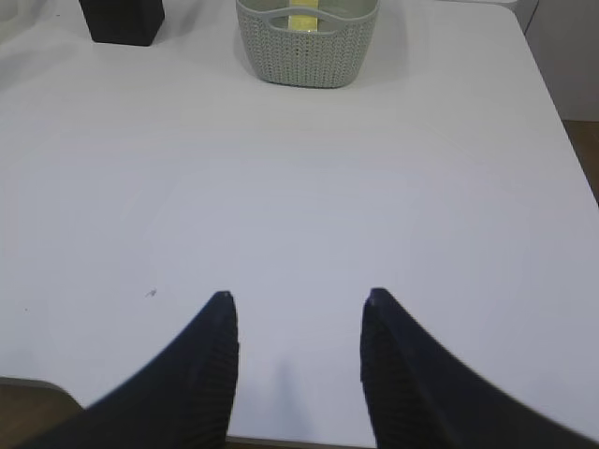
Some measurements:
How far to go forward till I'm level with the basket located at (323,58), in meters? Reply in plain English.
The approach depth from the fingertips to the basket located at (323,58) is about 0.414 m.
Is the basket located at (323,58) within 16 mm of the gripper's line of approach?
nope
